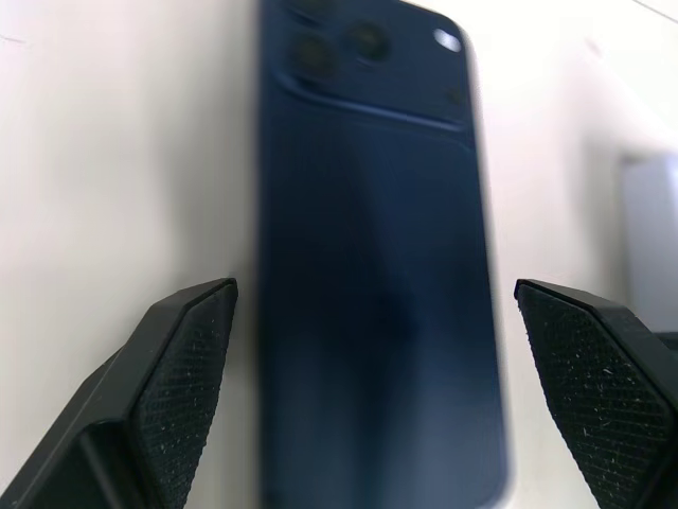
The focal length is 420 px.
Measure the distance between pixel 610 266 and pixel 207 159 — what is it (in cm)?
16.9

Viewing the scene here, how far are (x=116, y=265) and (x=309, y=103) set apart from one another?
0.061 meters

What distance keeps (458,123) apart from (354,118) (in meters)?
0.036

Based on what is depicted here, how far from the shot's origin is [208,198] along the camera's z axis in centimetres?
10.3

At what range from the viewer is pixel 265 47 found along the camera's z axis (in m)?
0.107

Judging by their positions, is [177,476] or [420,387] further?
[420,387]

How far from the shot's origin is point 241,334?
9.6cm

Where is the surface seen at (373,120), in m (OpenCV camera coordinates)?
(0.009, -0.037, 0.112)

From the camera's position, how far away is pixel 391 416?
99 mm

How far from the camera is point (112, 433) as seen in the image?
55mm

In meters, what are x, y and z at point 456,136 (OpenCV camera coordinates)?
(0.035, -0.036, 0.124)

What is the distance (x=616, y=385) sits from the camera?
2.58 inches

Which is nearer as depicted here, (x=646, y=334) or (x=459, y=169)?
(x=646, y=334)

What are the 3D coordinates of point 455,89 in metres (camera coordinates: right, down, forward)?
(0.036, -0.051, 0.128)

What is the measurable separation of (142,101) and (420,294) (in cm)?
8.4

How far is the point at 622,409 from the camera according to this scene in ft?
0.209

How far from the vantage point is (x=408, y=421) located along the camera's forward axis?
0.329 ft

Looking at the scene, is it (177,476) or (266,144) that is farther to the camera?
(266,144)

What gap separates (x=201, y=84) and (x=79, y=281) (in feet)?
0.185

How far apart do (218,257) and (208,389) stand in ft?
0.108

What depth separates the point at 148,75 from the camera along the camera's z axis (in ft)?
0.339
